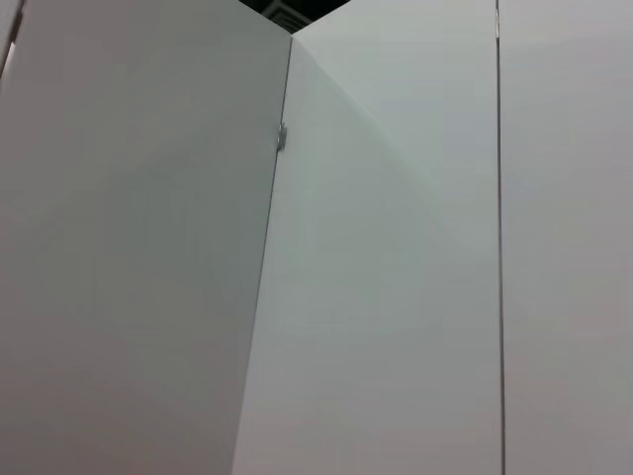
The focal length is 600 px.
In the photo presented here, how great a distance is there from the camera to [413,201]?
741mm

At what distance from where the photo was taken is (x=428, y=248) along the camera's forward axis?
702 millimetres

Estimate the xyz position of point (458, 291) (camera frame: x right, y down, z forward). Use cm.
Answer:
(14.8, 5.6, 65.6)

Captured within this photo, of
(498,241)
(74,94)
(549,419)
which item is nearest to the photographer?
(549,419)

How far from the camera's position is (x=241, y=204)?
0.90m

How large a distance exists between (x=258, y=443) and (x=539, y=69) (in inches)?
22.60

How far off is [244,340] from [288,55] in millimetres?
490

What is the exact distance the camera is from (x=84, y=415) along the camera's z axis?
69.8 centimetres

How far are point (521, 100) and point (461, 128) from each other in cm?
7.8

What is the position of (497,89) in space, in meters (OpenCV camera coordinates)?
(0.204, -0.177, 0.708)

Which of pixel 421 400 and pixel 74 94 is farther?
pixel 74 94

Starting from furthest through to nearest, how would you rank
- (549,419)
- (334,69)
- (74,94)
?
(334,69) > (74,94) > (549,419)

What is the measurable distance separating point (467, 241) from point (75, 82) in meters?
0.53

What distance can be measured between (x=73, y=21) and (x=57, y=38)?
35 mm

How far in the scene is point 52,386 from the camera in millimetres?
683

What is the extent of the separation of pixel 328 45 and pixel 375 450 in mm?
628

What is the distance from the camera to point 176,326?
2.597ft

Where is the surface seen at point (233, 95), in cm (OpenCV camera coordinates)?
(-13.8, -22.3, 92.6)

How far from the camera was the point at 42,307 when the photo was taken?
0.69 metres

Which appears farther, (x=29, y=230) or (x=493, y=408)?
(x=29, y=230)

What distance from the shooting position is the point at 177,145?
844mm

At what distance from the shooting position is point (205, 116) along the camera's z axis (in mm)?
884

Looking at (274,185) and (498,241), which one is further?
(274,185)
